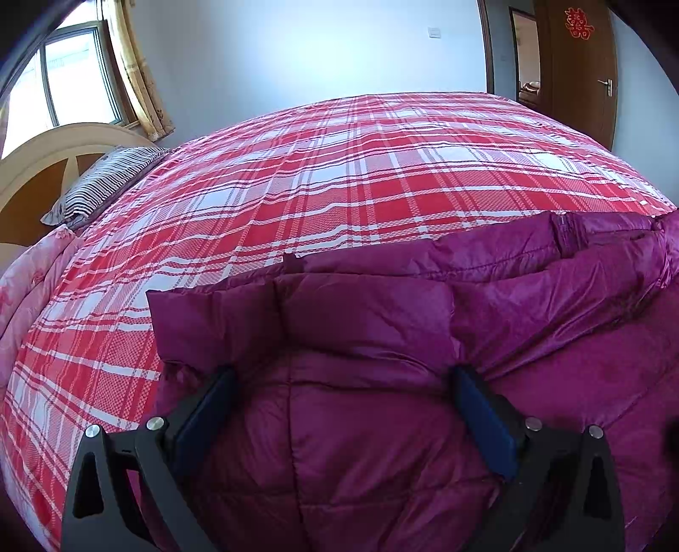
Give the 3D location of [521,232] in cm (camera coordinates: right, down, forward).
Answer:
(9.0, -3.0, 10.6)

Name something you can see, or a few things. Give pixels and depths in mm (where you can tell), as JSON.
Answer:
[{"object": "red-and-white plaid bedspread", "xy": [361, 170], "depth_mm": 272}, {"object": "pink quilt", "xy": [25, 289]}, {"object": "striped pillow", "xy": [102, 181]}, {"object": "curved wooden headboard", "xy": [38, 170]}, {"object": "brown door", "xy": [581, 63]}]

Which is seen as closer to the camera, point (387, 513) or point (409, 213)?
point (387, 513)

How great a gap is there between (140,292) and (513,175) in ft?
1.323

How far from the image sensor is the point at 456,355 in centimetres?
9.3

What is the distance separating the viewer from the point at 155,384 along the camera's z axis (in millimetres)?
130

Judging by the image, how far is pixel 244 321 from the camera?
0.101 m

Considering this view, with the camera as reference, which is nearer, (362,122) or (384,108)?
(362,122)

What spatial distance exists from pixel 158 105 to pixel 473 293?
180.7 centimetres

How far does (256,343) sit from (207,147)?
2.773ft

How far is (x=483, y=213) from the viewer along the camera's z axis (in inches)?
7.25

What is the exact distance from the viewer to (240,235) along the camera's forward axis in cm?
22.9

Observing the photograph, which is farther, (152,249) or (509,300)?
(152,249)

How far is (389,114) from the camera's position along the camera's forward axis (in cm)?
47.7

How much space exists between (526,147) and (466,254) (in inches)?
13.91

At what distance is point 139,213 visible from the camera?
361mm

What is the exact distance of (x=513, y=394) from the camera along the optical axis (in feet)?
0.272

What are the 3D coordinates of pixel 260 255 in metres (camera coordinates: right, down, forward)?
(-0.065, -0.030, 0.202)
